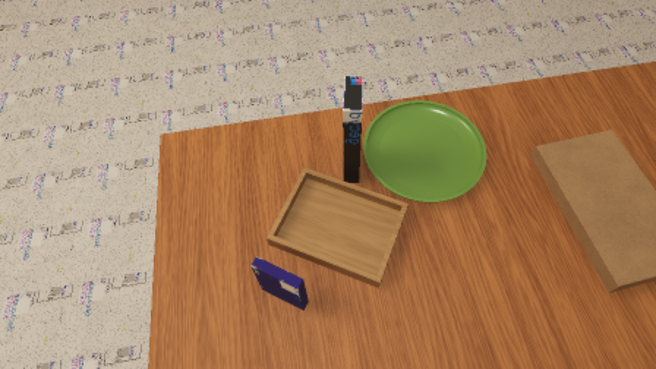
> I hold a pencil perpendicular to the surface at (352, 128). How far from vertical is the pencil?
90°
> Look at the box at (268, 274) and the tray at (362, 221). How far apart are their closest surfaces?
3.9 centimetres
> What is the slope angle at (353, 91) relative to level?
0°
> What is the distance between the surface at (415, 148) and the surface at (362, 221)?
13.1 centimetres
